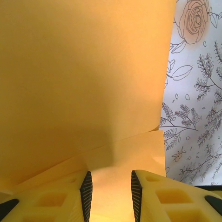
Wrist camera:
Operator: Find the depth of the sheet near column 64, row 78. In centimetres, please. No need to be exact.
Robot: 7 cm
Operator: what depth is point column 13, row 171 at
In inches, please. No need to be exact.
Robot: 3 in
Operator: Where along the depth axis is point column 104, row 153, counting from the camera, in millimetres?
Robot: 95 mm
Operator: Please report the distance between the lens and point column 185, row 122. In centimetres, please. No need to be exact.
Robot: 14 cm
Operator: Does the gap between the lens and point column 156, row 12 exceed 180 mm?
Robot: no
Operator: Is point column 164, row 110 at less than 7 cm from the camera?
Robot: no
